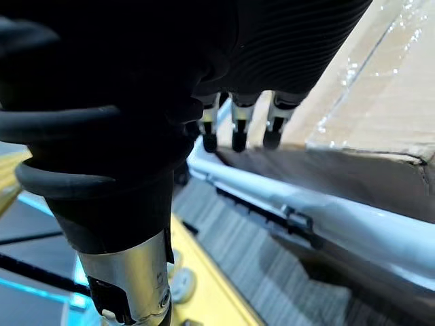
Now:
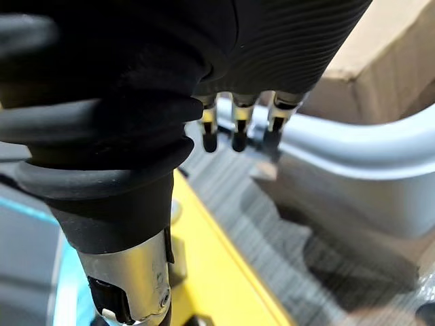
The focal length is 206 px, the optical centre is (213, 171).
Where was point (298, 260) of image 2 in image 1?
out of view
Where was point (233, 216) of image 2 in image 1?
[254, 279]
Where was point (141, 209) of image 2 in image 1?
on the gripper
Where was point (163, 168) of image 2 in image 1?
on the gripper
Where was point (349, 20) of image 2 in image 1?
on the gripper
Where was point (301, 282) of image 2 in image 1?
out of view
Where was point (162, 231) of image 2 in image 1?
on the gripper
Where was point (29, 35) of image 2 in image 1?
on the gripper
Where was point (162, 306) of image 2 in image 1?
on the gripper
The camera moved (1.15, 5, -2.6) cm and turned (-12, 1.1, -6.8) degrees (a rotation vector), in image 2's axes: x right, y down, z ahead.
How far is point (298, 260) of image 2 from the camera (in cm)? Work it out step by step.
Match in image 1: out of view, so can't triangulate
Depth ≈ 56.8 cm
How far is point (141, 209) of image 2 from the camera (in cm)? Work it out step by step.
Match in image 1: it moves with the camera, so can't triangulate
Depth ≈ 7.4 cm
